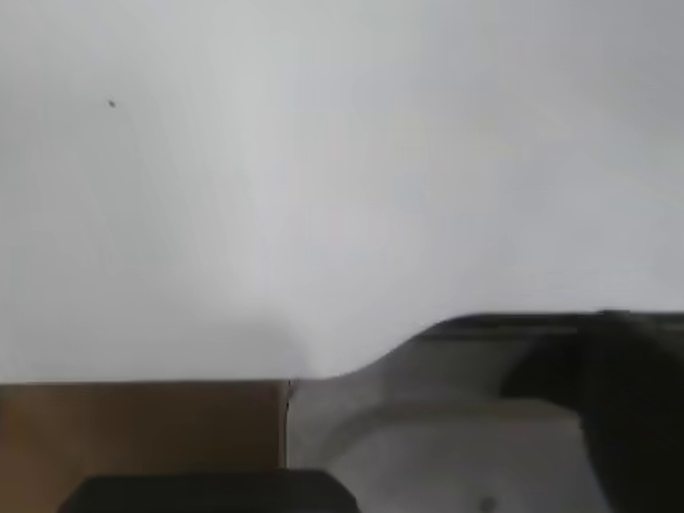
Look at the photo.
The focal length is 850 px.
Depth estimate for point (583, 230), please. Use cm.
31.3 cm
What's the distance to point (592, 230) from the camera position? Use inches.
12.3 in
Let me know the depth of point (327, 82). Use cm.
29.0 cm
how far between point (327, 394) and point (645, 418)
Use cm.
21.7 cm
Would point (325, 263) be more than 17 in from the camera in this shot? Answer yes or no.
no
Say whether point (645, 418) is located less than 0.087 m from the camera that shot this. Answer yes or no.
no
